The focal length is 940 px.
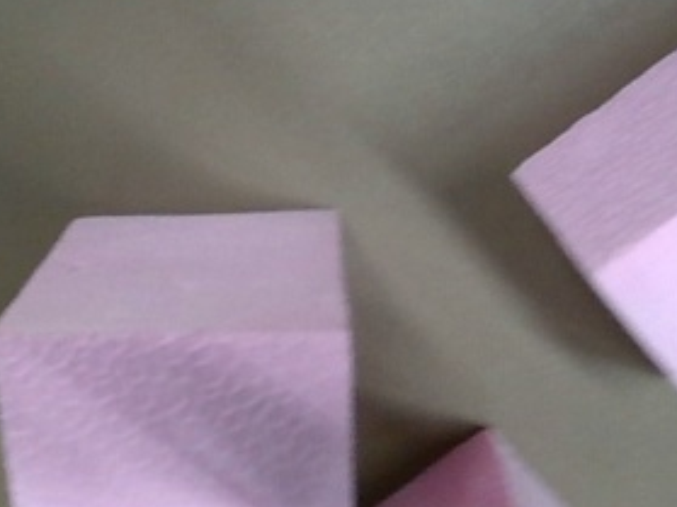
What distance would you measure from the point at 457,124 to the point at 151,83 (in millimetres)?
65

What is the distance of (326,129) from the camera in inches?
7.94

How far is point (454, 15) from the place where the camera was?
0.195m

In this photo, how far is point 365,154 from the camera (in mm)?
204

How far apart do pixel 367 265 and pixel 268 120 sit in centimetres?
3.9

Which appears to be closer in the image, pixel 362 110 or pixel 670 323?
pixel 670 323

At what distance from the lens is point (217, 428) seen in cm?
15.3

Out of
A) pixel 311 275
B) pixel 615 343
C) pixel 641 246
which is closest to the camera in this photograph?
pixel 641 246

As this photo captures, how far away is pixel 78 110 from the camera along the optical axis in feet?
0.652

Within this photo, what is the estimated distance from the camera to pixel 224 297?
16.3 cm

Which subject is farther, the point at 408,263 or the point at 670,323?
the point at 408,263

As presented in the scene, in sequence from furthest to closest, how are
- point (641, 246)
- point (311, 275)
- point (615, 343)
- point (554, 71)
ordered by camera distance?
point (615, 343), point (554, 71), point (311, 275), point (641, 246)

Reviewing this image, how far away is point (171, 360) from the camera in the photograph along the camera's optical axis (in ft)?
0.489

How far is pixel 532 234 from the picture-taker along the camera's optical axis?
21.0 centimetres

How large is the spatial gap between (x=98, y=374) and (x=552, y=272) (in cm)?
10.7

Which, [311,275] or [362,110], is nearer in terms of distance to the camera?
[311,275]

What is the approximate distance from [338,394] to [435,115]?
74 mm

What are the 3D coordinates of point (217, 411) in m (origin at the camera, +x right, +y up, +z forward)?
(-0.020, -0.025, 0.152)

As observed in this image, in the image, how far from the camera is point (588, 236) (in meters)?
0.159

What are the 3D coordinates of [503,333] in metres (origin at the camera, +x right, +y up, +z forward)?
(0.036, -0.018, 0.218)

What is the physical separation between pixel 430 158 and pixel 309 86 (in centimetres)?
3.0

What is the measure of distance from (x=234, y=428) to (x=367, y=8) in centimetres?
9.1

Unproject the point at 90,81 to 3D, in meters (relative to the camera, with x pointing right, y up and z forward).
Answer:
(-0.053, 0.037, 0.197)
